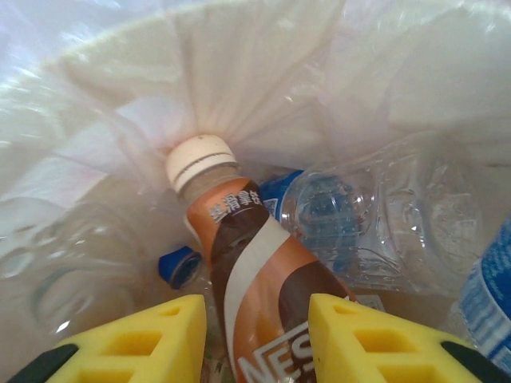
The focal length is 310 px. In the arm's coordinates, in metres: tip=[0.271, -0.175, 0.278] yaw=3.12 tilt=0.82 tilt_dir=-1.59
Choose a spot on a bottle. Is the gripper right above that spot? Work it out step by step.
Bottle: at (265, 275)
Where the gripper would land: (257, 310)
Offset right in the picture: about 0.004 m
Offset up in the picture: about 0.011 m
Picture right, in the arm's axes = (cos(yaw), sin(yaw)) = (cos(3.12), sin(3.12)) = (-1.000, 0.022)
Picture up, in the arm's axes = (-sin(yaw), cos(yaw)) = (-0.022, -1.000)
Move = offset right * picture right + offset up * picture up = 0.004 * (-1.000, 0.022) + 0.011 * (-0.022, -1.000) = (-0.004, -0.011) m
Goal = tip + move = (0.271, -0.175) + (-0.004, -0.011) = (0.267, -0.186) m
Length of the move = sqrt((-0.004)^2 + (-0.011)^2) = 0.012 m
Lined up (within 0.02 m)? 0.012 < 0.02, so yes
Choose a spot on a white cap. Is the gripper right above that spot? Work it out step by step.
White cap: at (203, 152)
Where the gripper would land: (257, 310)
Offset right in the picture: about -0.021 m
Offset up in the picture: about 0.062 m
Picture right, in the arm's axes = (cos(yaw), sin(yaw)) = (cos(3.12), sin(3.12)) = (-1.000, 0.022)
Picture up, in the arm's axes = (-sin(yaw), cos(yaw)) = (-0.022, -1.000)
Move = offset right * picture right + offset up * picture up = -0.021 * (-1.000, 0.022) + 0.062 * (-0.022, -1.000) = (0.020, -0.062) m
Goal = tip + move = (0.271, -0.175) + (0.020, -0.062) = (0.291, -0.237) m
Length of the move = sqrt(0.020^2 + (-0.062)^2) = 0.065 m
Lined up (within 0.02 m)? 0.065 >= 0.02, so no
